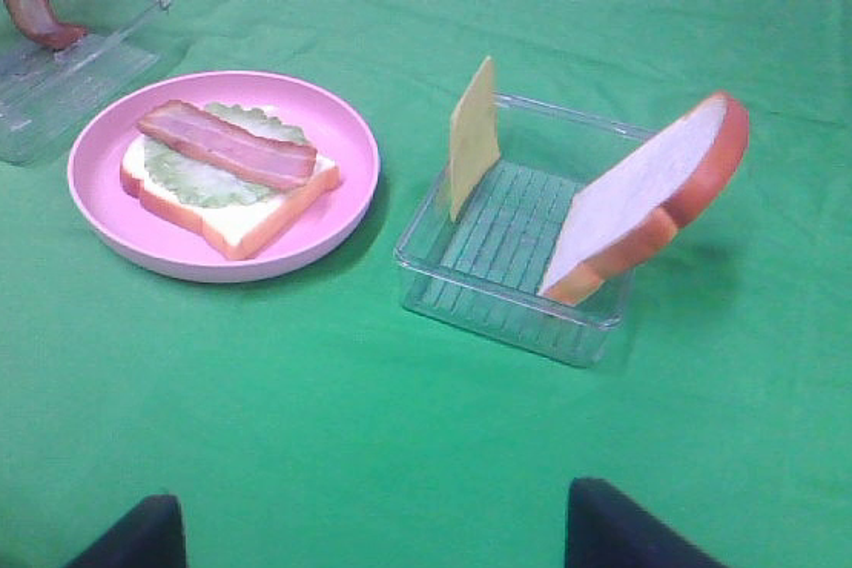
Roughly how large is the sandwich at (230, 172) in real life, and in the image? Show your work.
True span ≈ 13.0 cm
Opposite edges: (141, 118), (300, 215)
Apparent span = √((300 - 141)² + (215 - 118)²) = 186 px
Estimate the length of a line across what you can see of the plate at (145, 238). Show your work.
True span ≈ 20.1 cm
Opposite edges: (68, 176), (378, 176)
Apparent span = 378 - 68 = 310 px
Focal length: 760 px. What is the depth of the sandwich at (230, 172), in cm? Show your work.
Depth = focal length · true span / apparent span = 760 · 13.0 / 186 = 53.1 cm
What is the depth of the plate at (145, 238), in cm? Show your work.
Depth = focal length · true span / apparent span = 760 · 20.1 / 310 = 49.3 cm
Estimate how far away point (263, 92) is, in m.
0.586
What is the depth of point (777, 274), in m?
0.514
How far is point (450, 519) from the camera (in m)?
0.385
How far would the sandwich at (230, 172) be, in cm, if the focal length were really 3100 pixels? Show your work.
Depth = focal length · true span / apparent span = 3100 · 13.0 / 186 = 216.7 cm
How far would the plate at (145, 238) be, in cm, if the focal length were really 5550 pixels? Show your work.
Depth = focal length · true span / apparent span = 5550 · 20.1 / 310 = 359.9 cm
